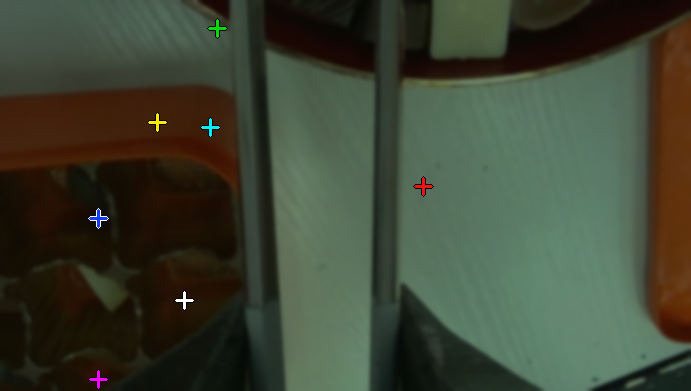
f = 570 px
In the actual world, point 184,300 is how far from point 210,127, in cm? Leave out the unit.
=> 9.6
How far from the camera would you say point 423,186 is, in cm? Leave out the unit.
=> 24.8
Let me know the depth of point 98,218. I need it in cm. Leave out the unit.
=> 21.7
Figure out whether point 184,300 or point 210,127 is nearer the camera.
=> point 210,127
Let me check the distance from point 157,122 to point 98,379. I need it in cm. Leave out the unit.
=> 12.5
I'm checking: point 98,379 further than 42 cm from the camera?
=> No
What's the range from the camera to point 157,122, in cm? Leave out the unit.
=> 18.4
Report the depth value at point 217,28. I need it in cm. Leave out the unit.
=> 20.9
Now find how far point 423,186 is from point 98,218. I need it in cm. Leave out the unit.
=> 13.3
